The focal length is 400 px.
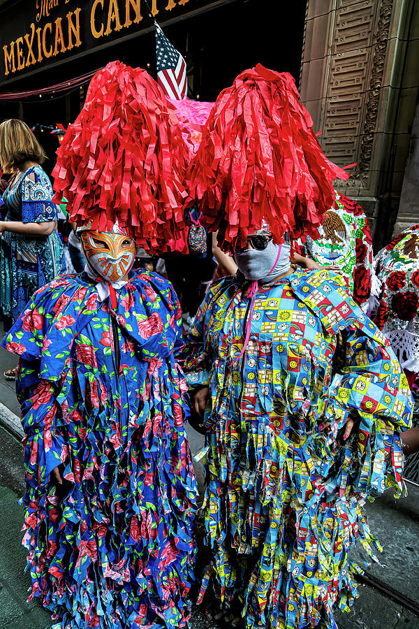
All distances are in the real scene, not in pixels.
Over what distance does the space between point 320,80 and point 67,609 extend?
4.33 meters

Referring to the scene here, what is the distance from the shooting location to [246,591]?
1545 mm

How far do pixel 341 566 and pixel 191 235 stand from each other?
2.43 metres

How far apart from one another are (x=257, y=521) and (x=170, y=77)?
3452 mm

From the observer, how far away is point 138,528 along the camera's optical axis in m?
1.54

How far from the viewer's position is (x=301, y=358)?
52.0 inches

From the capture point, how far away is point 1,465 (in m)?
2.75

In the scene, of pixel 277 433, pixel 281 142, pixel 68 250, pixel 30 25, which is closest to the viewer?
pixel 281 142

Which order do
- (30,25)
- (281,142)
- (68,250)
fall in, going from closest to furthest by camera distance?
(281,142), (68,250), (30,25)

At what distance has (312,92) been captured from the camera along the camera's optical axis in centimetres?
385

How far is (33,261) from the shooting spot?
338cm

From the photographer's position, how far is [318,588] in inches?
57.2

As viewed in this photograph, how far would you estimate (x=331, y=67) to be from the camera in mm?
3666

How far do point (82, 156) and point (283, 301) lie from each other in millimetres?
799

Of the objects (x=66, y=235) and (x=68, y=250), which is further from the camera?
(x=66, y=235)

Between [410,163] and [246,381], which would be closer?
[246,381]

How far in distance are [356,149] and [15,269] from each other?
322 cm

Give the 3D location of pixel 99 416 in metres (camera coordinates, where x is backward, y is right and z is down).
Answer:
(-1.44, -0.39, 0.36)

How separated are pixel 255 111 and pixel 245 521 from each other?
1428 millimetres

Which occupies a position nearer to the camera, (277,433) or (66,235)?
(277,433)

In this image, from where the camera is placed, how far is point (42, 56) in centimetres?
784

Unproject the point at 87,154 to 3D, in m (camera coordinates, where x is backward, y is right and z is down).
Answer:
(-1.25, -0.38, -0.50)

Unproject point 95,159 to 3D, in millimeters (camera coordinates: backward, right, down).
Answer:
(-1241, -353, -478)
